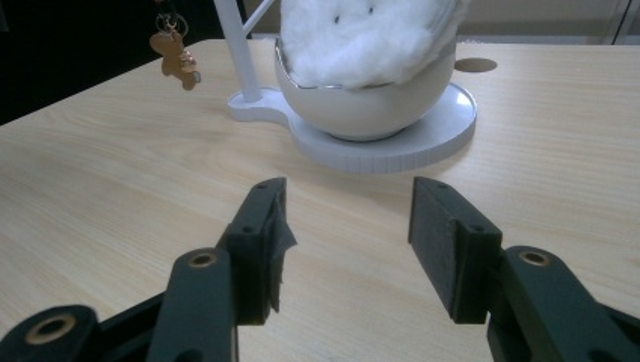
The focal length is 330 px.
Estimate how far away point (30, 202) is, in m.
0.286
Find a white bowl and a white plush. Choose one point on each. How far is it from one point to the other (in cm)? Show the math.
White bowl: at (366, 113), depth ≈ 21.8 cm
White plush: at (356, 41), depth ≈ 20.6 cm
Gap across the image ≈ 4.4 cm
Depth gap = 21.8 - 20.6 = 1.2 cm
Straight-line distance = √(gap across the image² + depth gap²) = √(4.4² + 1.2²) = 4.6 cm
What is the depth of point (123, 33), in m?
0.840
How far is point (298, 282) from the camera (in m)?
0.183
